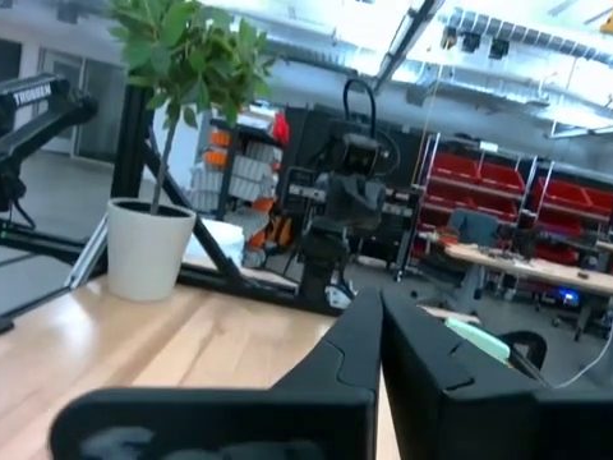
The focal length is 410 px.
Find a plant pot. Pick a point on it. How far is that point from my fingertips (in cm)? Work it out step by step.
Where the fingertips would meet: at (376, 302), depth ≈ 10.9 cm
Plant pot: at (151, 249), depth ≈ 60.4 cm
Ahead = object depth - fingertip depth = 60.4 - 10.9 = 49.5 cm
Right of the fingertips ≈ -28.2 cm
Down from the fingertips ≈ 0.7 cm
Straight-line distance = sqrt(ahead^2 + right^2 + down^2) = sqrt(49.5^2 + (-28.2)^2 + 0.7^2) = 57.0 cm
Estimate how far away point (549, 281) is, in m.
2.43
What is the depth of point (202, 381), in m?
0.46
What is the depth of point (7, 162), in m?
0.69
